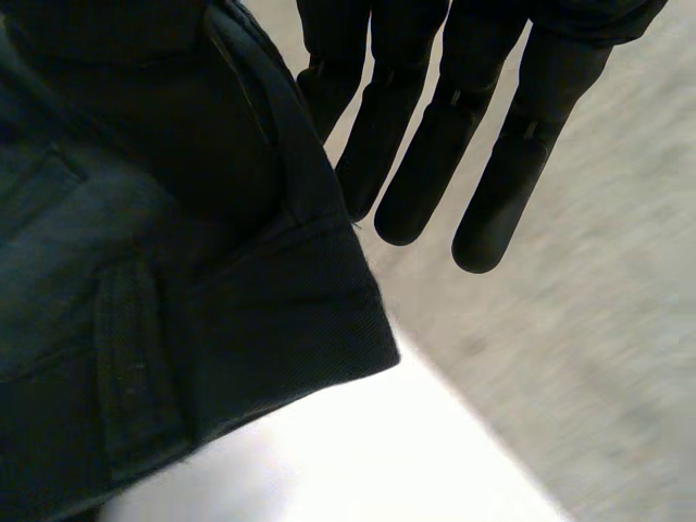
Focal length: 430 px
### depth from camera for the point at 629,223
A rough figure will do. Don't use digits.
Four hundred ninety-five millimetres.

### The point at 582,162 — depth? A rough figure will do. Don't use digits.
Five hundred eleven millimetres.

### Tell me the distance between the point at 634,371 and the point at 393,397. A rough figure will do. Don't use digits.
Two hundred eighty-eight millimetres.

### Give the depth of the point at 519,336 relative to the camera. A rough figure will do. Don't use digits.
Five hundred sixty-four millimetres.

